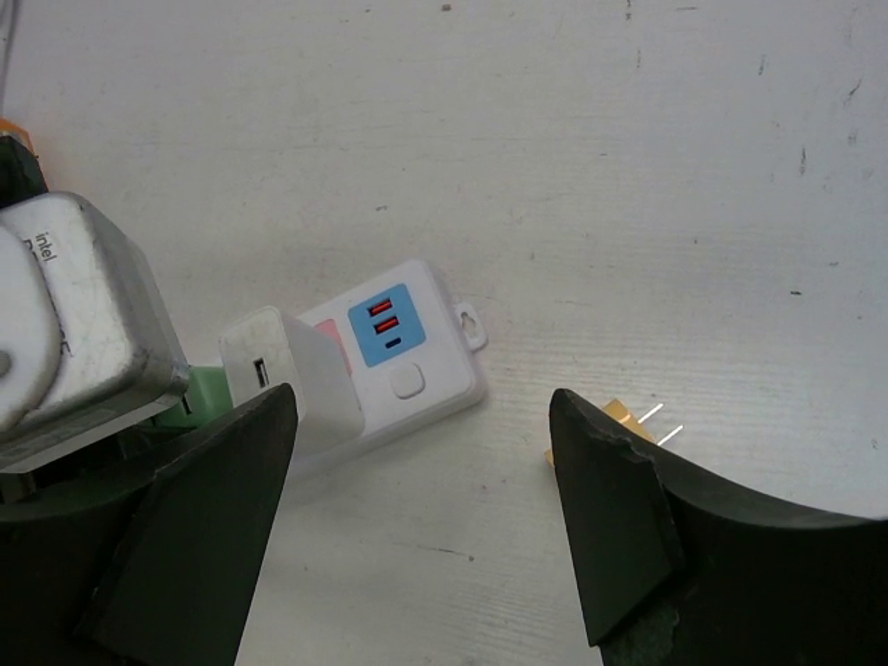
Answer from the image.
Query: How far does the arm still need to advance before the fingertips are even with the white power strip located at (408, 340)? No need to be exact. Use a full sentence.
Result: The axial distance from the jaws to the white power strip located at (408, 340) is 9 cm.
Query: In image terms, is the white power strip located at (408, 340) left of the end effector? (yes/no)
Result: Yes.
